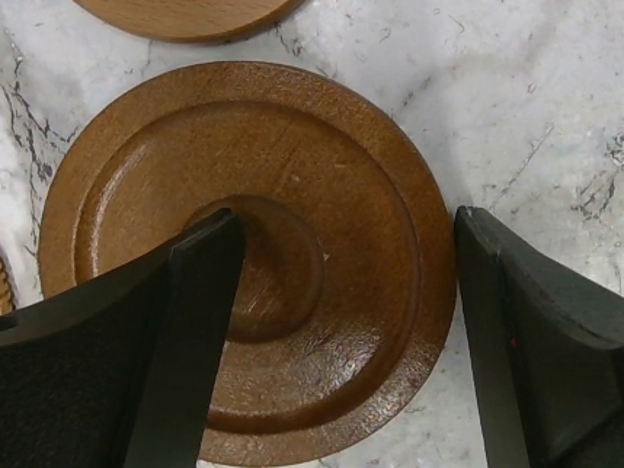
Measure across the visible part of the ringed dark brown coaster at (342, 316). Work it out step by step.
Real size ≈ 10.7 cm
Edges: (116, 102), (408, 402)
Apparent size = sqrt((408 - 116)^2 + (402 - 102)^2) = 419 px
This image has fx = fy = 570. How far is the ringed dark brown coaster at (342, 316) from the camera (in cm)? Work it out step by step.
Distance from the camera = focal length * real size / apparent size = 570 * 10.7 / 419 = 14.6 cm
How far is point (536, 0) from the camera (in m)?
0.14
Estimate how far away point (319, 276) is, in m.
0.15
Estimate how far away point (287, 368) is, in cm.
15.1
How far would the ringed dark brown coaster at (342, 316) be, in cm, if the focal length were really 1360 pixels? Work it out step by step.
Distance from the camera = focal length * real size / apparent size = 1360 * 10.7 / 419 = 34.7 cm
